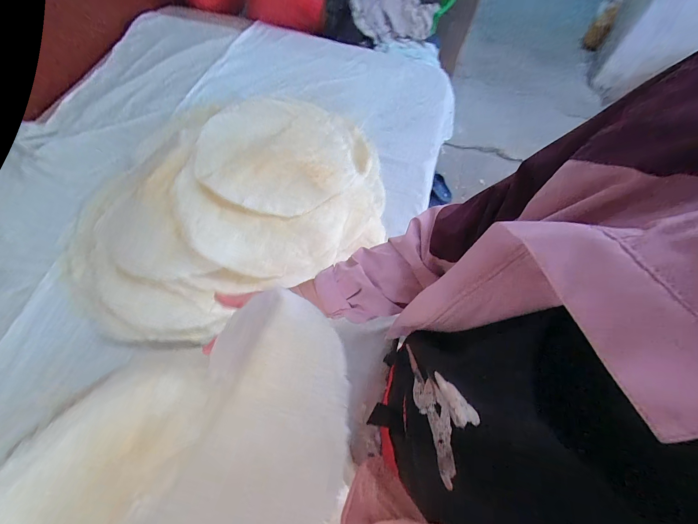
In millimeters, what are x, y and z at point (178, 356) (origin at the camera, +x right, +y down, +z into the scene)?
(-302, 167, 531)

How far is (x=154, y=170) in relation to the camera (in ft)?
2.00

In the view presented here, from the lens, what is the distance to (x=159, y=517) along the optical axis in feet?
1.39

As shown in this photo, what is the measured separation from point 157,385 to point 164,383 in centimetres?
1.1

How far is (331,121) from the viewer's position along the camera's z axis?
0.83m

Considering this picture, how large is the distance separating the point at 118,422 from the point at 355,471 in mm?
377

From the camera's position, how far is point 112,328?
21.23 inches

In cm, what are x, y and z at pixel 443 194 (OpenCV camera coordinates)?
(57.0, -40.7, 182.0)

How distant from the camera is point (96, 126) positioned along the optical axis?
0.74 meters

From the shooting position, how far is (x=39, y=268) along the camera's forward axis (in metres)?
0.61

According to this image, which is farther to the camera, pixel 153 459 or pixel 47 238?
pixel 47 238

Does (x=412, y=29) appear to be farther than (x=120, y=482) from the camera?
Yes

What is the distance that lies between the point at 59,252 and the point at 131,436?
1.381ft

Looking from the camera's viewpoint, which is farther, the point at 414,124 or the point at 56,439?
the point at 414,124

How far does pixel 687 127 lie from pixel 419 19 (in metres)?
1.77

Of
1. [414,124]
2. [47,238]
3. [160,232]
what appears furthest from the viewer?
[414,124]

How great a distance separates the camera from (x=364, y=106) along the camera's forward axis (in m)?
0.93

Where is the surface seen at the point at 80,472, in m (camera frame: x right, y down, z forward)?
(-0.383, 0.300, 0.428)

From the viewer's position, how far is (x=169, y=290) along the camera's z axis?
1.791ft

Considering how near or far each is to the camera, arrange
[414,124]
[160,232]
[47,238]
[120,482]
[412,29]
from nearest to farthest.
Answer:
[120,482] → [160,232] → [47,238] → [414,124] → [412,29]

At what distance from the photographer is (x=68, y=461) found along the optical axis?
43.2 centimetres

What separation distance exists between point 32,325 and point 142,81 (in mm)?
662

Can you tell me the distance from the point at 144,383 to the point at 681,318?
2.037 feet
